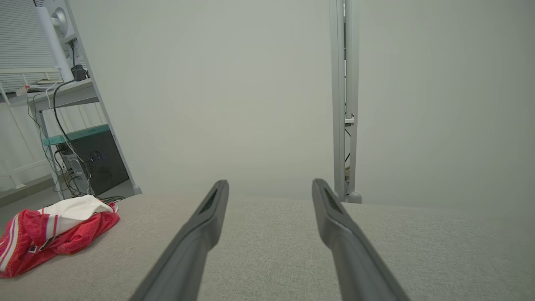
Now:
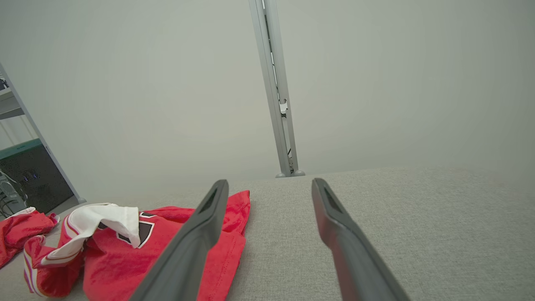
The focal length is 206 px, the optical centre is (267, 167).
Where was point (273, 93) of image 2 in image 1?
[339, 106]
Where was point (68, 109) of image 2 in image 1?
[137, 103]
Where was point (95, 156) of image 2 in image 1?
[154, 149]
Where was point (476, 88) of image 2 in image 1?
out of view
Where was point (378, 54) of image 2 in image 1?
[474, 73]
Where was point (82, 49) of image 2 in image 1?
[158, 48]
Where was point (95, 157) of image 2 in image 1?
[154, 150]
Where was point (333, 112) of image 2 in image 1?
[408, 133]
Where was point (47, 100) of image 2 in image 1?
[120, 93]
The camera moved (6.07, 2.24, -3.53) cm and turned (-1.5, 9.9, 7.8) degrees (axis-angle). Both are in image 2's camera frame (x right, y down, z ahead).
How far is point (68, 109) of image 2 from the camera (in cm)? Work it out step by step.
In image 1: (137, 103)
Lens distortion: too large to triangulate
Depth ≈ 74.0 cm
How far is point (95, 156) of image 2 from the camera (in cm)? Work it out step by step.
In image 1: (154, 149)
Lens distortion: small
Corrected for the turn = (154, 149) rotated by (1.5, -9.9, -7.8) degrees = (100, 161)
Disparity in x = 100 − 95 = 5 px, too small to triangulate
Depth ≈ 81.7 cm
